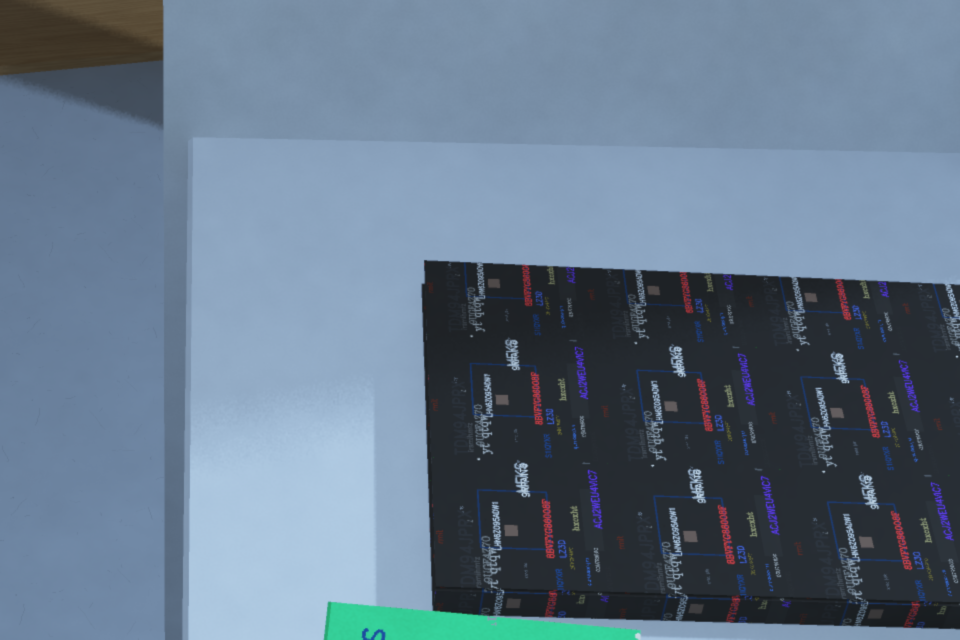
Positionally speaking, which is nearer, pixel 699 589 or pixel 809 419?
pixel 699 589

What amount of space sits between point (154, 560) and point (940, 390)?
3.038ft

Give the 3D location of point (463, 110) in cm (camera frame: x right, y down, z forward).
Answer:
(-0.7, -8.6, 87.8)

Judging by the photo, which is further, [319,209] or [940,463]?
[319,209]

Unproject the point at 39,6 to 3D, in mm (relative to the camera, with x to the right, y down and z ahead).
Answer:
(-428, -305, 2071)

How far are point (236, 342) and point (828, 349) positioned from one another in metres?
0.222

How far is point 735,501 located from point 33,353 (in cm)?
110.6

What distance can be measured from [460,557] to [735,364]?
0.144 m

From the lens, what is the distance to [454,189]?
0.867 metres

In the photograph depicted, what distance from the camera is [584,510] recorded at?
0.730 meters

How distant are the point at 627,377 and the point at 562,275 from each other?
57mm

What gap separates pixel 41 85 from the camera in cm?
200.1

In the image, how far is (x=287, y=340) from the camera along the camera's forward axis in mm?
794

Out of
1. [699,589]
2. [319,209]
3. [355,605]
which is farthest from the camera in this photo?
[319,209]

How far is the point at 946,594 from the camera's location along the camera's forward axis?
719mm

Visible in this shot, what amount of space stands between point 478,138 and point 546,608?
9.84 inches

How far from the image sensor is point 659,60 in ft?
2.851

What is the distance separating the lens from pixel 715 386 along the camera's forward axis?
2.561 feet

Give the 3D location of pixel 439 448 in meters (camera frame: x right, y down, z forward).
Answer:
(-0.014, 0.045, 0.744)

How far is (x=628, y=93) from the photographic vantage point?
0.879 m

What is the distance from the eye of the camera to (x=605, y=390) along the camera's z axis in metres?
0.773

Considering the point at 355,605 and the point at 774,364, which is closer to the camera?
the point at 355,605

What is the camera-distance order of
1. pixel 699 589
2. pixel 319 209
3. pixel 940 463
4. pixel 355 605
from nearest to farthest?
pixel 355 605, pixel 699 589, pixel 940 463, pixel 319 209
